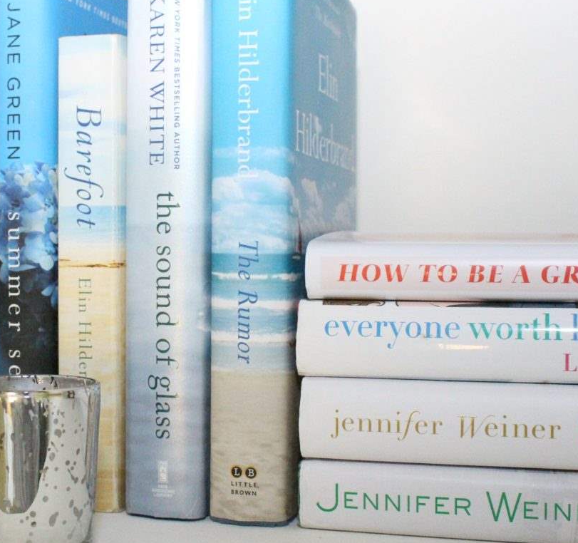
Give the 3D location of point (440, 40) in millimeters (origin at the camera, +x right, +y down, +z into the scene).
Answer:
(125, -190, 791)

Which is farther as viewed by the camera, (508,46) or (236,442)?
(508,46)

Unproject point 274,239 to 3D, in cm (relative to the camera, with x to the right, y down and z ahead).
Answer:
(-1, -2, 58)

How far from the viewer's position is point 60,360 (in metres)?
0.62

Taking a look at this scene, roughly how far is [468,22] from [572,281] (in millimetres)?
307

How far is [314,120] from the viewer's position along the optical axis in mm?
642

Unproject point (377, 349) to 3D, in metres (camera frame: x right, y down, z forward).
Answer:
(0.05, 0.05, 0.57)

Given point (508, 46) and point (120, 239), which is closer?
point (120, 239)

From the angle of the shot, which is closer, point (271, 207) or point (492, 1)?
point (271, 207)

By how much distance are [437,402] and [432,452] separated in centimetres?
3

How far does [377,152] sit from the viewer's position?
81cm

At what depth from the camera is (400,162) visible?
31.5 inches

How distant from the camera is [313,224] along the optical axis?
0.64 m

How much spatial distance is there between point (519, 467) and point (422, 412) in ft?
0.21

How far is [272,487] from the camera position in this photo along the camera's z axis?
23.0 inches

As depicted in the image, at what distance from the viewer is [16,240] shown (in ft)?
2.07

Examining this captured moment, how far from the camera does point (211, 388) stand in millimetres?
601

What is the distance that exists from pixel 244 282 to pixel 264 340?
0.12ft

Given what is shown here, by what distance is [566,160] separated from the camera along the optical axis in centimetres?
77

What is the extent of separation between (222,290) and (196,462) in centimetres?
11

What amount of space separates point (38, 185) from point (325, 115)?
20 cm
